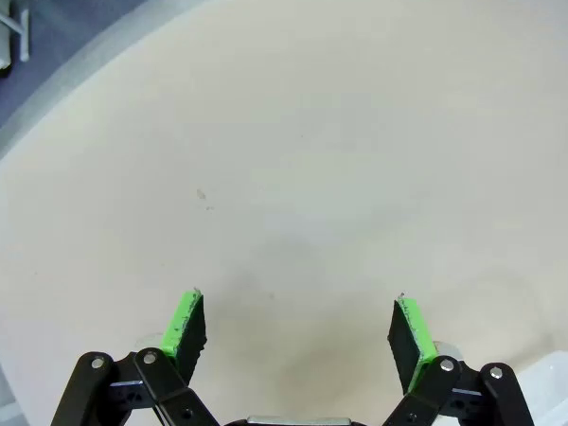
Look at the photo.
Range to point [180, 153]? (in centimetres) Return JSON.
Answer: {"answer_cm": 26.4}
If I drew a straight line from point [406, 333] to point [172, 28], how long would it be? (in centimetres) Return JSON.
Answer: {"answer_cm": 31.4}
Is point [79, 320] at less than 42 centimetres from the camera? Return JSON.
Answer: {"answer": true}
